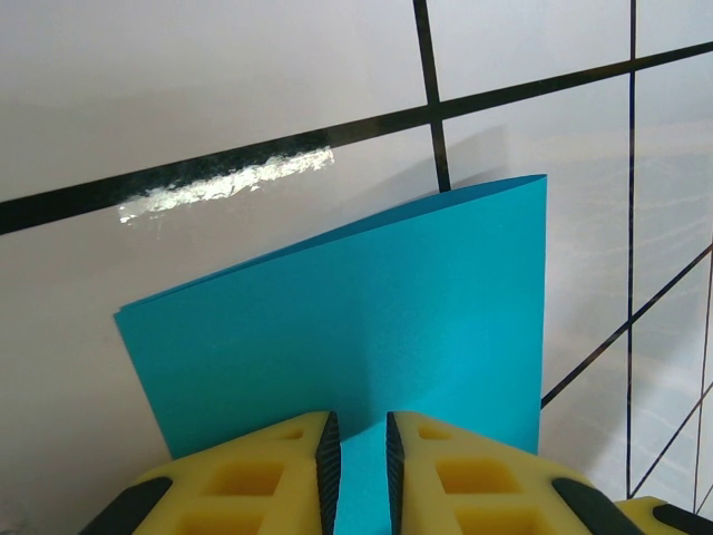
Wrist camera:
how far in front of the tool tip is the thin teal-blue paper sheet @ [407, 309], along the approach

0.011 meters

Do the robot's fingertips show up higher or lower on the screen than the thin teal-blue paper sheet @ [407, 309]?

lower

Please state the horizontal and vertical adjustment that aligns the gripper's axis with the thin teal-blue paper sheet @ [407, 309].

right by 0.010 meters, up by 0.023 meters

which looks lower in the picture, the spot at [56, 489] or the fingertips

the spot at [56, 489]

